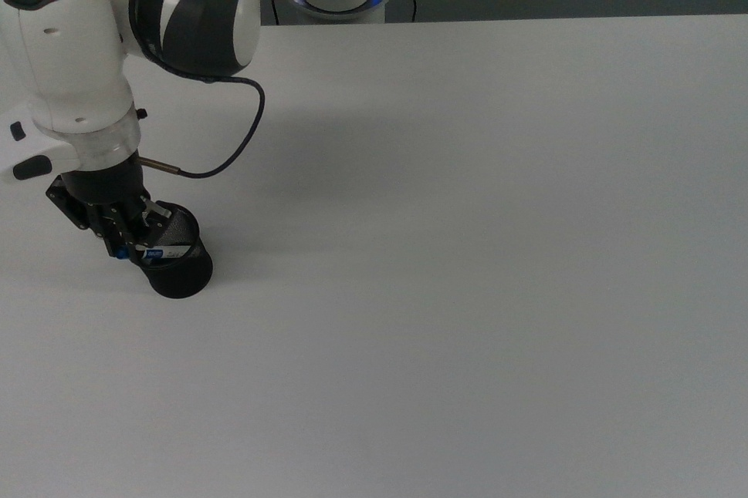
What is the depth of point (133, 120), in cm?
62.7
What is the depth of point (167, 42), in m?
0.58
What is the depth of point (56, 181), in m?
0.72
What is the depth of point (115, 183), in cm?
66.0
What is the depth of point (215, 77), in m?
0.61
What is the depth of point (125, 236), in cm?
75.0
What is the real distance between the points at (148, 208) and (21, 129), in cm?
14.4
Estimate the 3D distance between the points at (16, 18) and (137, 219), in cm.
27.7
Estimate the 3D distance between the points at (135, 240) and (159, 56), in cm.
23.0
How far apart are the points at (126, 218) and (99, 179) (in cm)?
8.5
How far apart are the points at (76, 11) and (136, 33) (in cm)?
8.1
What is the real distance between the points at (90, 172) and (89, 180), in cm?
0.7
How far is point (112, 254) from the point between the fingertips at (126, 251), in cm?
1.6
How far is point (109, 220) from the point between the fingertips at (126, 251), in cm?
4.8
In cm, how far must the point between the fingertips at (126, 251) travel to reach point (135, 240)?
5.1
